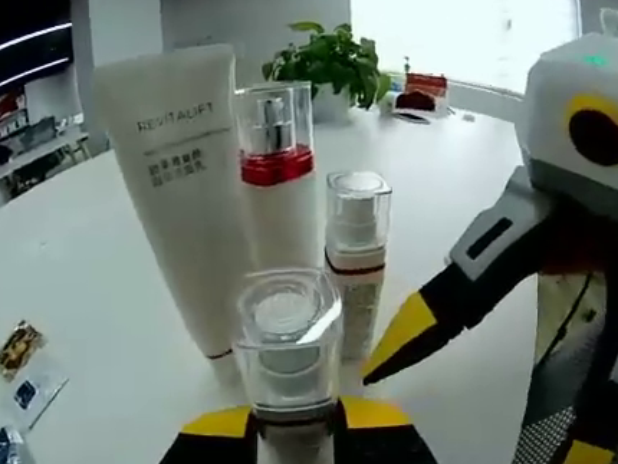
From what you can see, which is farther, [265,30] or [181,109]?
[265,30]

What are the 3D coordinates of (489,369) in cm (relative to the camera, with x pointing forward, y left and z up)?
(17.4, -13.2, -9.5)

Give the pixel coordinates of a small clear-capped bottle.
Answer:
[288,342]

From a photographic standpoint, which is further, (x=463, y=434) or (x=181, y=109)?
(x=463, y=434)

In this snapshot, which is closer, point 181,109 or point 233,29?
point 181,109

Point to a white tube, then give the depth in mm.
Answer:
[177,191], 113 mm

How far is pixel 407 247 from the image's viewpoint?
30.8 centimetres

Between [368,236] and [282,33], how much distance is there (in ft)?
9.195

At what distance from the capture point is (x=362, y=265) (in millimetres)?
143

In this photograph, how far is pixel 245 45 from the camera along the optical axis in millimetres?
2500

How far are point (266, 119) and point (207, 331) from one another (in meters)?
0.113

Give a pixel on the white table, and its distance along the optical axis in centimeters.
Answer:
[40, 262], 30.6 centimeters

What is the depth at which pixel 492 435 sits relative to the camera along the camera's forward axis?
13.1 centimetres

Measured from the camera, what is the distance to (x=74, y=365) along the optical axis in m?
0.175

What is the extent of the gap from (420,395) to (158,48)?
3.194m

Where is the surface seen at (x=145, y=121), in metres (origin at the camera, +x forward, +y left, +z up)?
(0.097, 0.060, 0.043)

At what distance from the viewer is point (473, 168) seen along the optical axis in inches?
21.52

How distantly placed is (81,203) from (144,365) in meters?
0.464

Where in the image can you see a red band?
(279, 177)

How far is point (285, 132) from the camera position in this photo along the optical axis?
14.8 cm

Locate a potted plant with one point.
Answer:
[328,62]

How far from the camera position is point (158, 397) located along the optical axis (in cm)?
16.3
